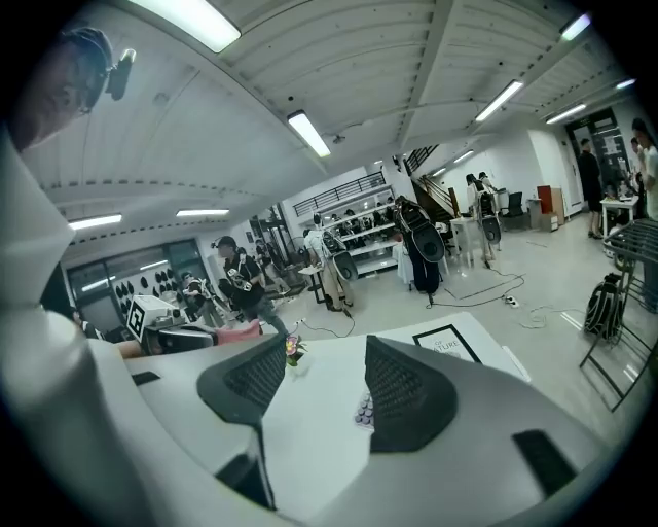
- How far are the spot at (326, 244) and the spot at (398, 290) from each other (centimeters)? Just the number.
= 142.0
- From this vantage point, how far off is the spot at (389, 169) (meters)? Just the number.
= 3.408
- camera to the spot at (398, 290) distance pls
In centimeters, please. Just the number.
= 244.4
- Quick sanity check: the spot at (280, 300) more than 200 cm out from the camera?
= Yes.
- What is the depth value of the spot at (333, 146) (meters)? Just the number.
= 2.750
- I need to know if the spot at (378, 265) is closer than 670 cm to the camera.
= Yes.
